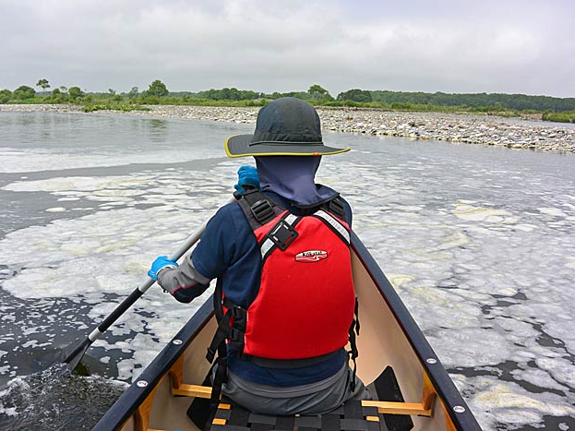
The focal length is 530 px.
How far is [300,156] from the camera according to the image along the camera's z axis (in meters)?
1.83

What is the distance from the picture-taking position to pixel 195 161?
42.3 feet

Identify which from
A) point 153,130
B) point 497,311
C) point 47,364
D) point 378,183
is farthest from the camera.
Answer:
point 153,130

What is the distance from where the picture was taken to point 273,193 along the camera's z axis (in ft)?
5.97

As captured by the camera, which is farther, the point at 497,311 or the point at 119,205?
the point at 119,205

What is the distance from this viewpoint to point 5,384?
2.96 m

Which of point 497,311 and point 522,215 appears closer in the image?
point 497,311

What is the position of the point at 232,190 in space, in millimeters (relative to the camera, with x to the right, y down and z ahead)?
(-943, -425, 8951)

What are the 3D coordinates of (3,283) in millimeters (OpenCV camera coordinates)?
(-2342, 562, 4309)

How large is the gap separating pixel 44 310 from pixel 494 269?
401 cm

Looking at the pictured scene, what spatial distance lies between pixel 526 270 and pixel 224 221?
4264 mm

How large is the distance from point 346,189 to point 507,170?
547 cm

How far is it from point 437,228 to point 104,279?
13.5ft

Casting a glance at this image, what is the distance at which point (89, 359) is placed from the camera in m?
3.29

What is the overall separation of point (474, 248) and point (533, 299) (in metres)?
1.43

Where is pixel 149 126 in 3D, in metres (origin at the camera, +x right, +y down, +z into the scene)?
(-7.21, -4.61, 27.33)

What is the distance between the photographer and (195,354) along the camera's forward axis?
8.35 feet

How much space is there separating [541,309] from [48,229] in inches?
202

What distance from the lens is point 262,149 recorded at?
1788 millimetres

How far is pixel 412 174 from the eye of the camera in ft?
37.3

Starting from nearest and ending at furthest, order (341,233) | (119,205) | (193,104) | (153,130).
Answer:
(341,233) < (119,205) < (153,130) < (193,104)

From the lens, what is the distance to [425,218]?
23.8 feet

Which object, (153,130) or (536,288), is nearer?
(536,288)
